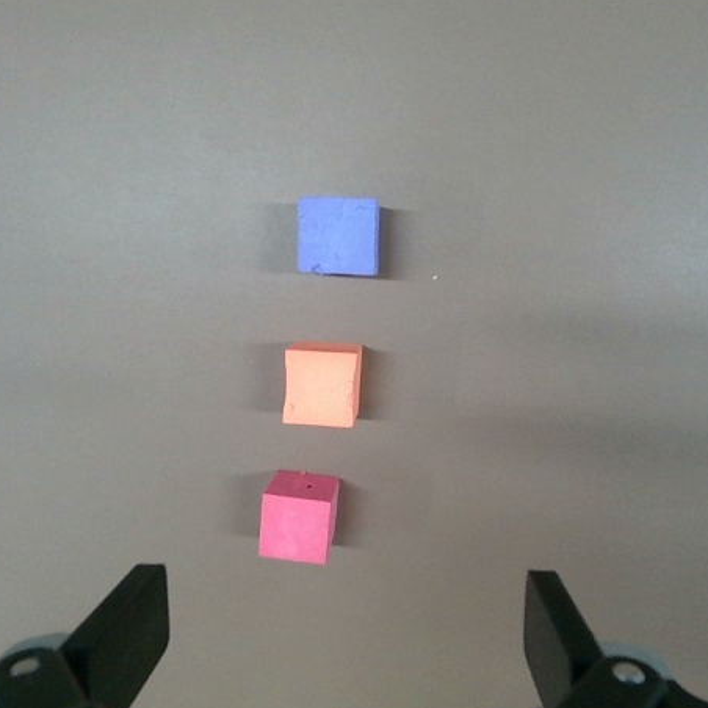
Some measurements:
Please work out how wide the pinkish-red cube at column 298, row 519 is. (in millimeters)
The pinkish-red cube at column 298, row 519 has a width of 66 mm.
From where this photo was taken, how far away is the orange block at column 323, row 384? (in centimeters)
In camera coordinates, the orange block at column 323, row 384 has a depth of 49.7 cm.
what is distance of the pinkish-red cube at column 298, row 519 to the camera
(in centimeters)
The camera is separated from the pinkish-red cube at column 298, row 519 by 52.2 cm.
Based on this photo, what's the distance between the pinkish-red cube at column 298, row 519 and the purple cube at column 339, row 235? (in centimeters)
The distance of the pinkish-red cube at column 298, row 519 from the purple cube at column 339, row 235 is about 24.1 cm.
